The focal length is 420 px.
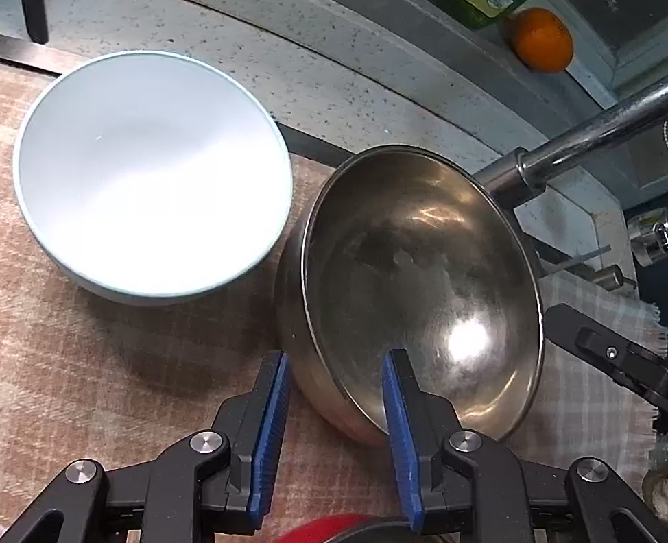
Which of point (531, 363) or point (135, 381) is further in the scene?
point (531, 363)

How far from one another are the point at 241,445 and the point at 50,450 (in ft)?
0.402

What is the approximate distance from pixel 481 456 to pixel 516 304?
0.153 meters

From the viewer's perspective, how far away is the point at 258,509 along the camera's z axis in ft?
0.221

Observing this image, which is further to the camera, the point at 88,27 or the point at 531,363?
the point at 88,27

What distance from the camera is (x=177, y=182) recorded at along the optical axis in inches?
6.92

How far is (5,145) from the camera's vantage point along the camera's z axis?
157 millimetres

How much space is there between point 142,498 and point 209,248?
0.101 m

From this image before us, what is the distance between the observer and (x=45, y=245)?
0.354 ft

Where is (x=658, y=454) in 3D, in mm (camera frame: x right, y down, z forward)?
(415, 244, 386)

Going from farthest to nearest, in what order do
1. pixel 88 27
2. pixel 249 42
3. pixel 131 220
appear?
pixel 249 42 > pixel 88 27 > pixel 131 220

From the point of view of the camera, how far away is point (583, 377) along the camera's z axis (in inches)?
13.88

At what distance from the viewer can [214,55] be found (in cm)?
27.6

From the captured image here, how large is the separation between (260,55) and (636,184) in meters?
0.525

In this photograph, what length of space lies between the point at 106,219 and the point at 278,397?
0.112 meters

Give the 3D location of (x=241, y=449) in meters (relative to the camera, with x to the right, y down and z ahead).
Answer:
(-0.019, 0.036, 0.079)

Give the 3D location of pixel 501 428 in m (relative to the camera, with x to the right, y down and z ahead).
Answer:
(0.077, 0.073, 0.174)

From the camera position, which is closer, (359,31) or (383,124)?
(359,31)

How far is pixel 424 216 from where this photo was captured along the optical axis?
21.0 centimetres

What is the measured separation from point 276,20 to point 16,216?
0.822 feet

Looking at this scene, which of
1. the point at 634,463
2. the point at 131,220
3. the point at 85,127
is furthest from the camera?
the point at 634,463

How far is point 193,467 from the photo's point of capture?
7.1cm

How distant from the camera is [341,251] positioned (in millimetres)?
183
